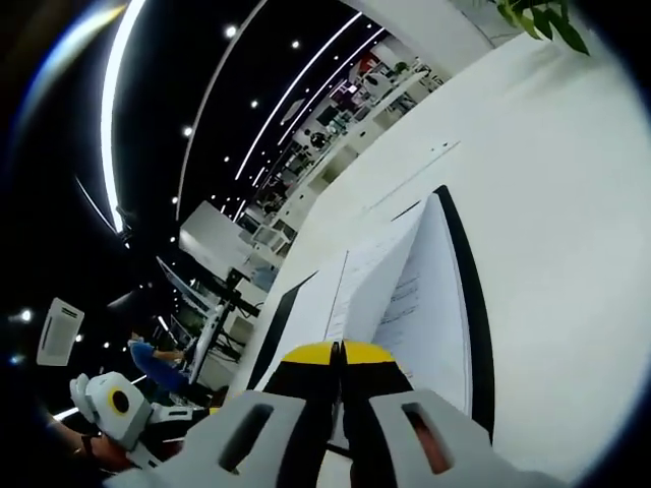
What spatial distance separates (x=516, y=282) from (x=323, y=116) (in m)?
5.96

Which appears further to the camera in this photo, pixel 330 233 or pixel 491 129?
pixel 330 233

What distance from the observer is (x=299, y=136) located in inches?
211.00

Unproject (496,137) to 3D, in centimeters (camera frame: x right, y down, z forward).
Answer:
(23.7, -16.2, 21.3)

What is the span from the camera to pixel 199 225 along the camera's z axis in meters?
4.20

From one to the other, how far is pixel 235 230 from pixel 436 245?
4.92 metres

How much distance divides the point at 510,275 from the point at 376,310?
0.14 m

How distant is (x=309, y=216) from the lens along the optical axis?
1022mm

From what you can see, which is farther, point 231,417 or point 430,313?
point 430,313

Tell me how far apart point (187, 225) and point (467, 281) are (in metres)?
5.22

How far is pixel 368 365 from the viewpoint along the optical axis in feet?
0.27

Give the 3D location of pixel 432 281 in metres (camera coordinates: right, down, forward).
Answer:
(0.093, 0.030, 0.185)

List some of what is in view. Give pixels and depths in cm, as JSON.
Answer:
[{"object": "printed page", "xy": [422, 295], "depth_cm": 18.6}]

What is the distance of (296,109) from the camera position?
511.9 centimetres

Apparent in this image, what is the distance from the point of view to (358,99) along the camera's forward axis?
3.78 m

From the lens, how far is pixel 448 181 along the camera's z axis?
10.56 inches

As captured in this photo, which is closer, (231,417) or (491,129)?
(231,417)

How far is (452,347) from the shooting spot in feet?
0.42
